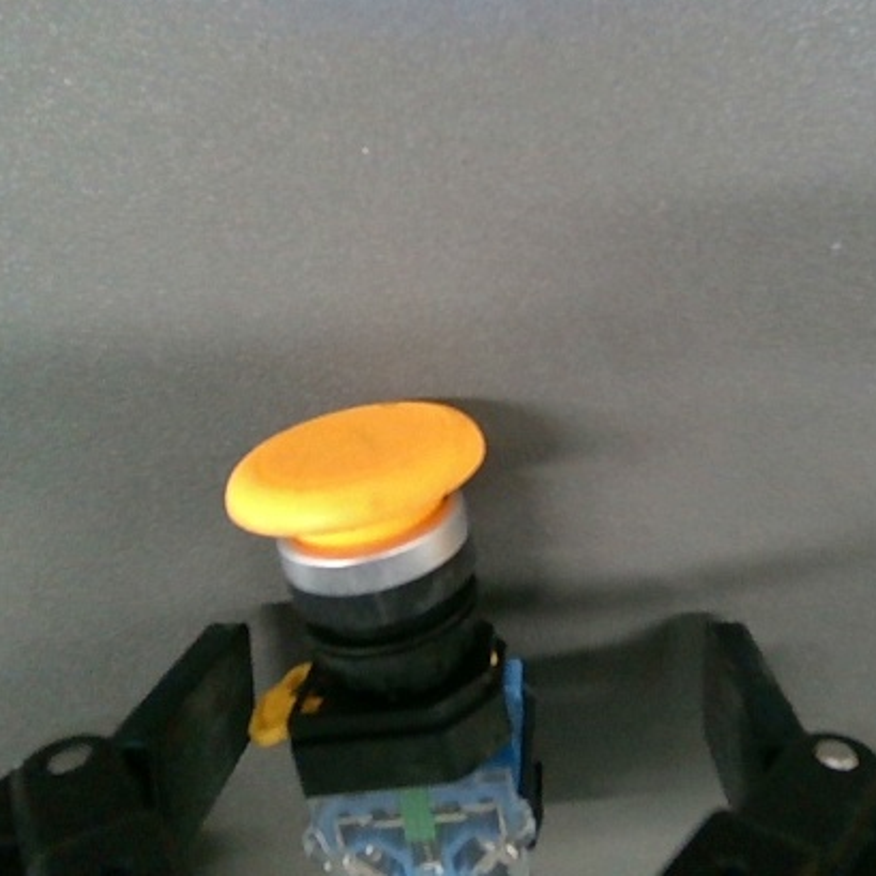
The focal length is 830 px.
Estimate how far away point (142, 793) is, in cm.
11.2
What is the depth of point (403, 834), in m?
0.13
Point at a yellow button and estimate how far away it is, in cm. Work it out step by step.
Pixel: (345, 480)
Opposite edges: (237, 520), (483, 438)
Size in pixels = √((483 − 237)² + (520 − 438)²) = 259 px
Physical size ≈ 4.0 cm
Distance from the camera = focal length × physical size / size in pixels = 830 × 4.0 / 259 = 12.8 cm
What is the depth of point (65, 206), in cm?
13.9
